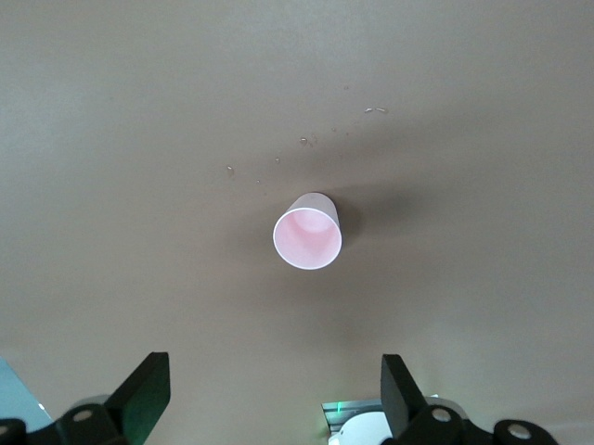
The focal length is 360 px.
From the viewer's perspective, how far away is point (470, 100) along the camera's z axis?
15.57 inches

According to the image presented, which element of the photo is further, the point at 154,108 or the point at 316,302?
the point at 316,302

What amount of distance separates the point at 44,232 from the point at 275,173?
378 millimetres

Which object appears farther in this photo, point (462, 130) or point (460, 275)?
point (460, 275)

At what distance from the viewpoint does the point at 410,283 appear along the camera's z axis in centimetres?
49.8

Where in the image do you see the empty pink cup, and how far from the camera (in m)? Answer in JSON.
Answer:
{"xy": [307, 239], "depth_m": 0.457}

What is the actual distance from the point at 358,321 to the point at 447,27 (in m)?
0.391

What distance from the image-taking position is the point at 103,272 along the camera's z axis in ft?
1.845

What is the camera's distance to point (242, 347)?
0.588 m

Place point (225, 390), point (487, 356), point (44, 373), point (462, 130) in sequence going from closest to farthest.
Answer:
1. point (462, 130)
2. point (487, 356)
3. point (225, 390)
4. point (44, 373)

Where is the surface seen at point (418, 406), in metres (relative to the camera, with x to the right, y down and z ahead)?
(0.037, 0.057, 0.113)

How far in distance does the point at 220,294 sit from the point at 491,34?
0.475m

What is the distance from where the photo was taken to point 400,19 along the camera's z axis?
37.3 centimetres

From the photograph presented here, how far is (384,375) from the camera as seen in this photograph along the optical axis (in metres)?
0.145

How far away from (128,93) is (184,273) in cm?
26.1

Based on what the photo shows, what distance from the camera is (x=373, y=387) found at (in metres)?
0.585

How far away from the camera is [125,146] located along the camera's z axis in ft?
1.544

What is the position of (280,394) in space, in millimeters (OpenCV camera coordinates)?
(-33, 291, 621)
